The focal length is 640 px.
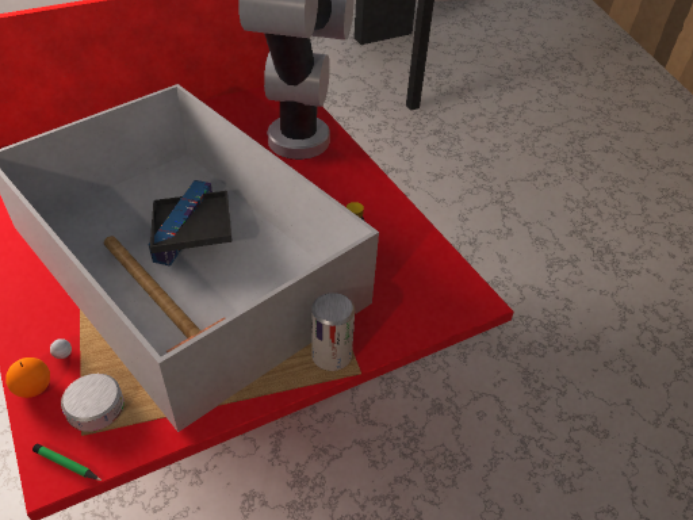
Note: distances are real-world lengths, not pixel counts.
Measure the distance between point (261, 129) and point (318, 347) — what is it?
714mm

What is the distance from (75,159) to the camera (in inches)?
49.42

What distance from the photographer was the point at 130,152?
133.6 centimetres

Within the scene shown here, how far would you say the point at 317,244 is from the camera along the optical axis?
1182mm

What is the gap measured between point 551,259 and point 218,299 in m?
1.786

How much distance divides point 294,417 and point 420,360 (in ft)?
1.570

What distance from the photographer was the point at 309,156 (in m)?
1.445

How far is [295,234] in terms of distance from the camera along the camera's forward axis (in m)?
1.229

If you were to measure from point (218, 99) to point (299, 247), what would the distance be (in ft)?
1.925

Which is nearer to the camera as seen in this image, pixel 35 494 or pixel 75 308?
pixel 35 494

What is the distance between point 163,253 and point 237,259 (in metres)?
0.136

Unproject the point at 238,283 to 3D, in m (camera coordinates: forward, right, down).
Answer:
(1.163, -0.196, 0.043)

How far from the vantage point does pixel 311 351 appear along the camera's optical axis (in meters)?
1.035

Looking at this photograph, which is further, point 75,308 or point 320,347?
point 75,308

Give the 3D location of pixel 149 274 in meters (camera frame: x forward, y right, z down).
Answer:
(1.171, -0.362, 0.026)

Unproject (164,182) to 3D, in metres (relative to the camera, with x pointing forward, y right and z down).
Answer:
(1.367, -0.389, -0.166)

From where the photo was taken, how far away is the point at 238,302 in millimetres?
1130

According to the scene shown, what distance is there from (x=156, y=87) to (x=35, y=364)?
31.99 inches

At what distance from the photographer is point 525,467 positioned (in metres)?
1.918

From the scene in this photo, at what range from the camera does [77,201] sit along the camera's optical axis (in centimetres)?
131.1
